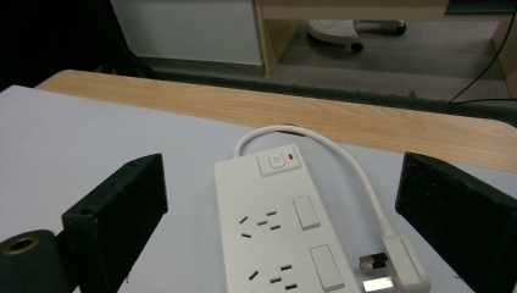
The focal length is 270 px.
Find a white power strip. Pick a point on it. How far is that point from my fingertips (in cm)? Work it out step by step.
Where the fingertips would meet: pixel (278, 166), depth ≈ 11.2 cm
White power strip: pixel (284, 255), depth ≈ 18.8 cm
Forward = object depth − fingertip depth = 18.8 − 11.2 = 7.6 cm
Right of the fingertips ≈ 1.0 cm
Down from the fingertips ≈ 6.9 cm
Total distance = √(forward² + right² + down²) = √(7.6² + 1.0² + 6.9²) = 10.3 cm
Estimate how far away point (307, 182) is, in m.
0.23
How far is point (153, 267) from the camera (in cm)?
22.1
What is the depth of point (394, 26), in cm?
172.3
